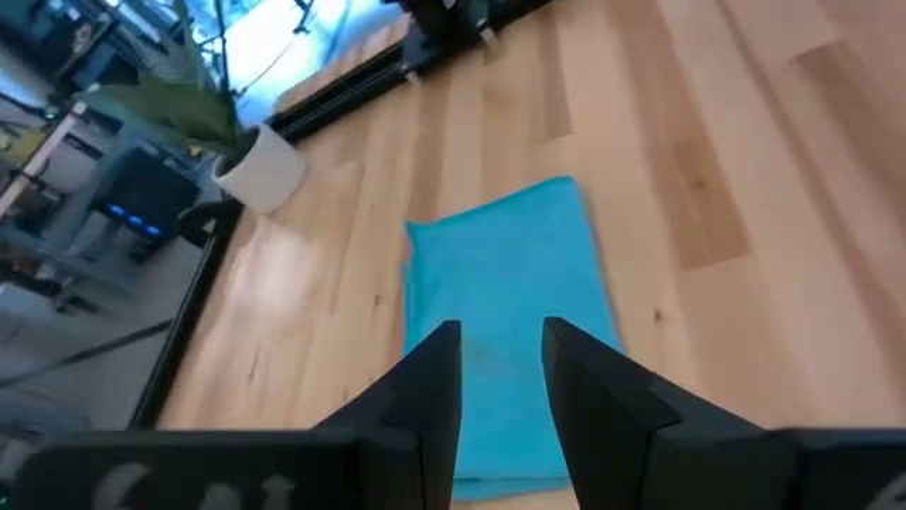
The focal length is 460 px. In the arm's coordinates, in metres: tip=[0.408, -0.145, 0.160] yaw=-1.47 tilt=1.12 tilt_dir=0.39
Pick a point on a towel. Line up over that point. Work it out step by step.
Towel: pixel (501, 267)
Going straight down, the gripper lands at: (650, 488)
Gap right in the image ≈ -0.064 m
Gap up in the image ≈ 0.155 m
Image right, in the arm's axes = (cos(yaw), sin(yaw)) = (cos(-1.47), sin(-1.47)) = (0.101, -0.995)
Image up, in the arm's axes = (-sin(yaw), cos(yaw)) = (0.995, 0.101)
Move = gap right × image right + gap up × image up = -0.064 × (0.101, -0.995) + 0.155 × (0.995, 0.101) = (0.148, 0.079) m
Goal = tip + move = (0.408, -0.145) + (0.148, 0.079) = (0.556, -0.066) m
Distance to move = √(0.148² + 0.079²) = 0.168 m
Already lined up (within 0.02 m)? 0.168 ≥ 0.02, so no
